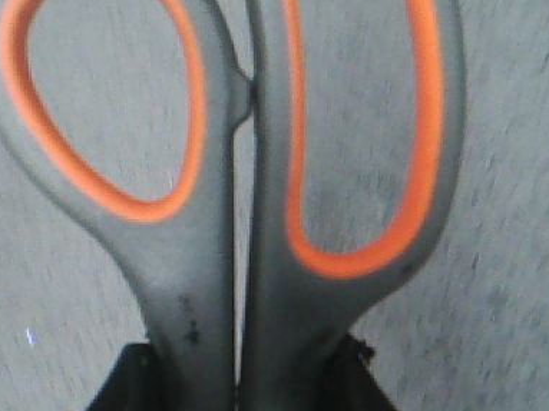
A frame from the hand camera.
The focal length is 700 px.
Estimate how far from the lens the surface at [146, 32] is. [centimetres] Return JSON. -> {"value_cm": 40}
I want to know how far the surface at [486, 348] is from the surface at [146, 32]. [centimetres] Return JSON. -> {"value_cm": 24}
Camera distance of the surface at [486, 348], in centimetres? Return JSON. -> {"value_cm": 30}
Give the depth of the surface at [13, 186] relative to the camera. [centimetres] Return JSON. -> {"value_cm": 43}
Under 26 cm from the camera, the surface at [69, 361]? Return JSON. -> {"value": false}
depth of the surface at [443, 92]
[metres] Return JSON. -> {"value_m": 0.12}
